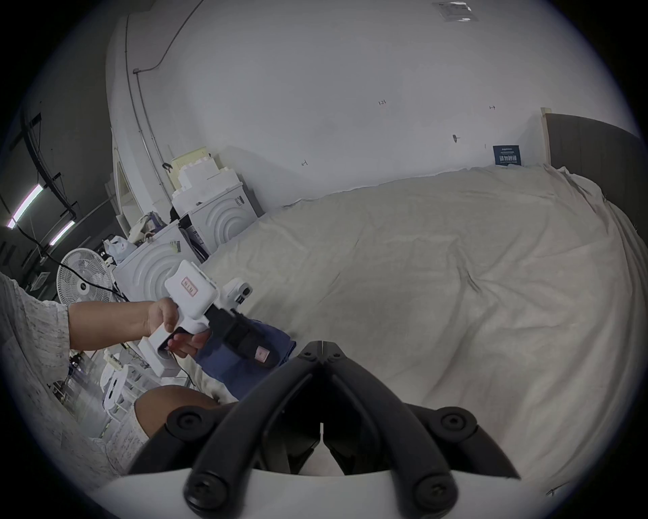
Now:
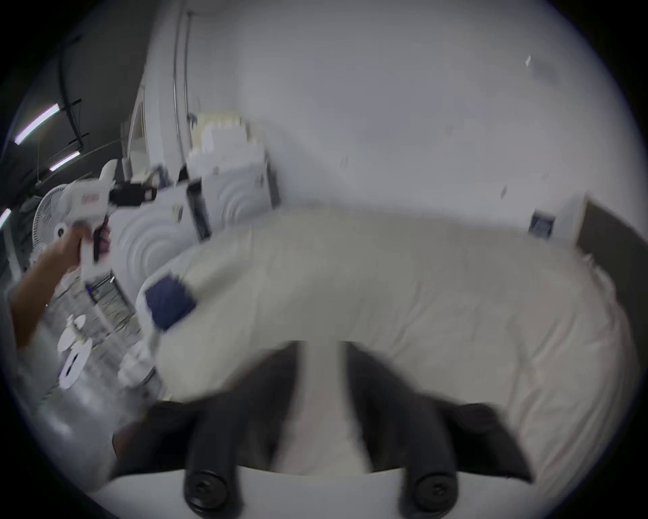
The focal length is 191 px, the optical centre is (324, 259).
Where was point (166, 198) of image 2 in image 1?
[163, 236]
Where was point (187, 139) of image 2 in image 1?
[169, 183]
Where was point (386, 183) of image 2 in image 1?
[344, 167]
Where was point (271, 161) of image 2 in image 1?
[245, 180]
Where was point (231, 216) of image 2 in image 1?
[222, 236]
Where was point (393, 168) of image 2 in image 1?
[345, 151]
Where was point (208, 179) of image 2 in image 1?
[194, 212]
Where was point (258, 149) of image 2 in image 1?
[230, 173]
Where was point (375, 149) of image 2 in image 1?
[325, 140]
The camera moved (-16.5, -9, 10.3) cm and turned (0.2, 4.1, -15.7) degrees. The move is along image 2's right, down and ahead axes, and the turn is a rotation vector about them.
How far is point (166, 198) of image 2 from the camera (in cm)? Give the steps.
In image 1: (163, 236)
Lens distortion: too large to triangulate
Depth by eye: about 74.9 cm
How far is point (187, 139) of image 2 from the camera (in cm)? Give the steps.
In image 1: (169, 183)
Lens distortion: too large to triangulate
Depth by eye: about 131.7 cm
